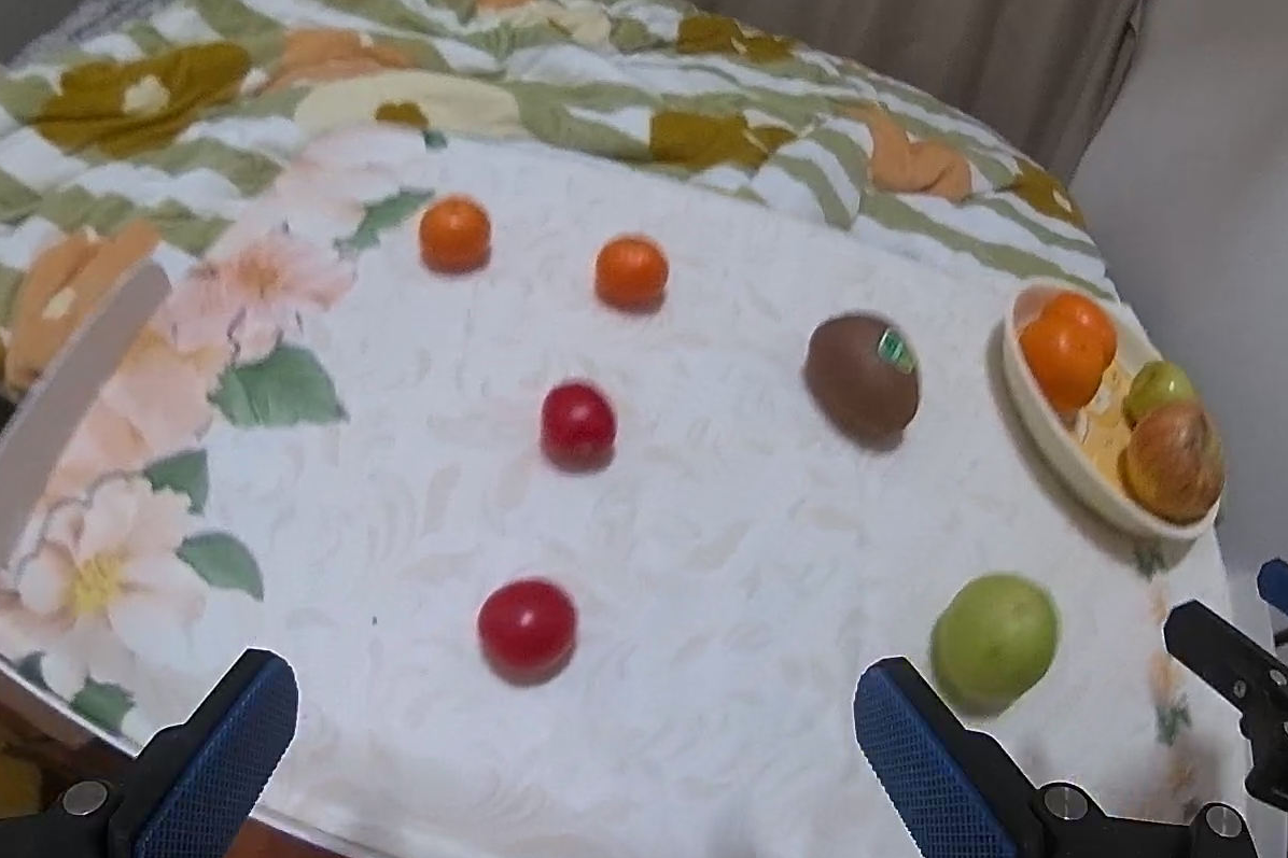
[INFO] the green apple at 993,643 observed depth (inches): 8.2
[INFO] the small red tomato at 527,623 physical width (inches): 1.3
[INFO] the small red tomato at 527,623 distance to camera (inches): 8.2
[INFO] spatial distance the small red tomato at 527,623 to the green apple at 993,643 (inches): 6.8
